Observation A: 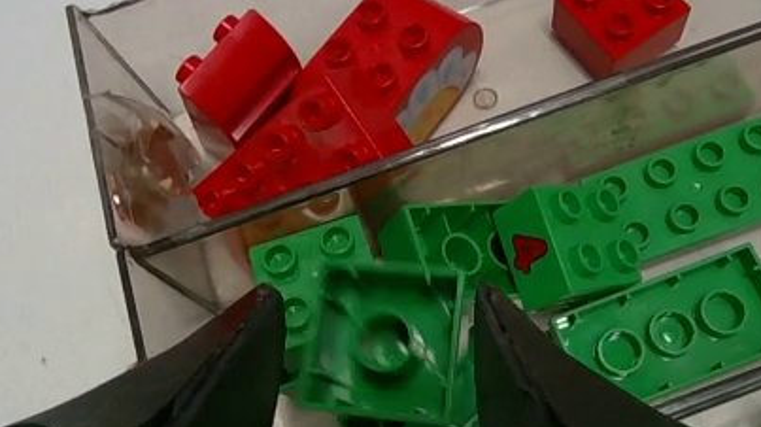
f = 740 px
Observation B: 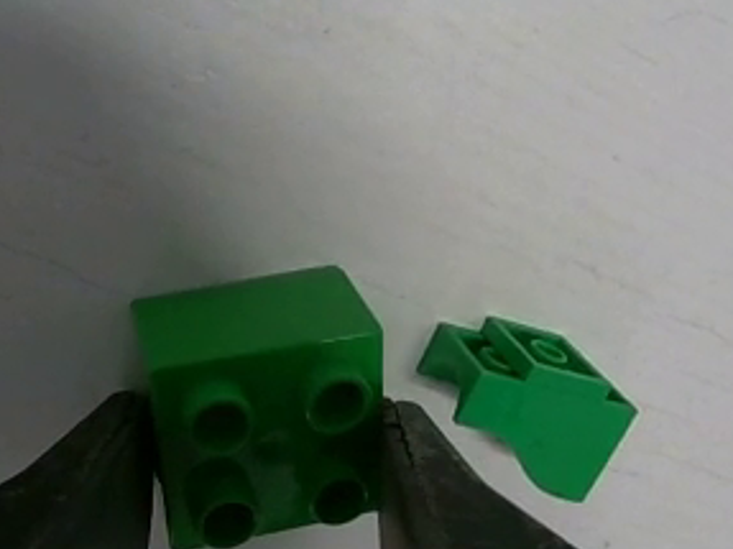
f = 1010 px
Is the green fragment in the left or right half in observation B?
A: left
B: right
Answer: B
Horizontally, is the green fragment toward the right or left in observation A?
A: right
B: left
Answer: A
